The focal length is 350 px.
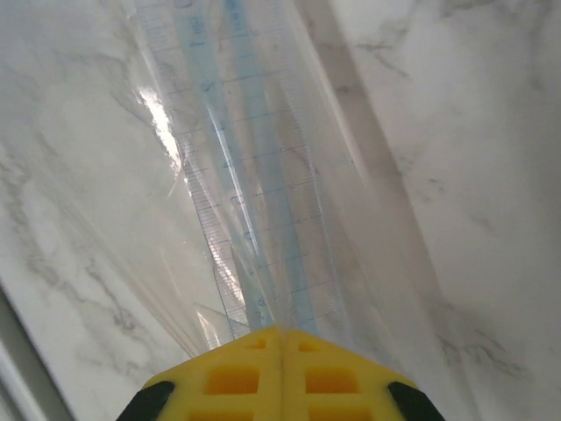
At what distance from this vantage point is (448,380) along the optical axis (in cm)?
11.9

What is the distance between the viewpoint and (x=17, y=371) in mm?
149

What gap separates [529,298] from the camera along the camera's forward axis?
0.110 m

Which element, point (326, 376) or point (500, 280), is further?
point (500, 280)

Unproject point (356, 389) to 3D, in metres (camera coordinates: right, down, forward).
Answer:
(0.015, 0.034, 0.067)

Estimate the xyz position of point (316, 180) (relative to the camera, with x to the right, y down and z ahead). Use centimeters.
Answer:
(1.2, -1.1, 11.5)

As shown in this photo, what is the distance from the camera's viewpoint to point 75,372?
145mm

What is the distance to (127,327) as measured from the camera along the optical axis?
13.7 cm

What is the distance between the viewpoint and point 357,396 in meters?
0.060

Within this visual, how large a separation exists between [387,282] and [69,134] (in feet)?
0.414

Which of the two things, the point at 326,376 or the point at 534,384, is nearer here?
the point at 326,376

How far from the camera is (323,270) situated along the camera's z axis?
12.0cm

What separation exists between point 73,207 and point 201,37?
0.080m

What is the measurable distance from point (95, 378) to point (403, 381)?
13.3cm

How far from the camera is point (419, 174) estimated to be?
0.110 metres

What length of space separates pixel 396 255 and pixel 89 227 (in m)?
0.114
